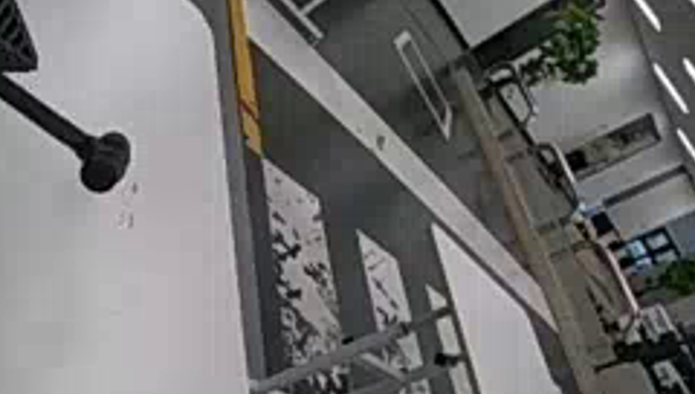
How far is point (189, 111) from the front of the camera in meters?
0.716

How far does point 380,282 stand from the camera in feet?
9.846

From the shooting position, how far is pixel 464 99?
26.437ft

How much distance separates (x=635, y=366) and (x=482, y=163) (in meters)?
2.565

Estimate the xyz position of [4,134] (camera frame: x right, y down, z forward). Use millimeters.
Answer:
(-262, -48, 458)

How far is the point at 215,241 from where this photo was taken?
633 mm

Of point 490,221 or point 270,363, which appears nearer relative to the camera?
point 270,363

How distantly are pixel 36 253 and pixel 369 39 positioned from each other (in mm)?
5160

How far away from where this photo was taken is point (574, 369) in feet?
19.865

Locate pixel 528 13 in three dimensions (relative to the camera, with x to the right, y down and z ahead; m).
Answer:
(2.505, -2.571, 9.470)

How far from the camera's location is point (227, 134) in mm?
2407

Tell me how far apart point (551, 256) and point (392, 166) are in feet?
12.382

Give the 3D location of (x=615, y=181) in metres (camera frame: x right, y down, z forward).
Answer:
(4.177, -0.221, 10.539)

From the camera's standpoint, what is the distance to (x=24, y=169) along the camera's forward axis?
45.7 centimetres

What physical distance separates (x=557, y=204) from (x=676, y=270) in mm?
2853

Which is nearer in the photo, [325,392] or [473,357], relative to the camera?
[473,357]

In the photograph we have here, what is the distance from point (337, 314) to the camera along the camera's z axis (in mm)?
2450

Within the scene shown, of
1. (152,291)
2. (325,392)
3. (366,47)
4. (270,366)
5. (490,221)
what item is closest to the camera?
(152,291)

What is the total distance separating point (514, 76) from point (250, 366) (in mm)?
7948

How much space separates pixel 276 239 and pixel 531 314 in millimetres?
3900

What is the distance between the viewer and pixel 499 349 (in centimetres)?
136.6

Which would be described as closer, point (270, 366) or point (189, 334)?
point (189, 334)

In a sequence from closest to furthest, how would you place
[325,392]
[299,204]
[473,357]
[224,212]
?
[224,212] < [473,357] < [325,392] < [299,204]
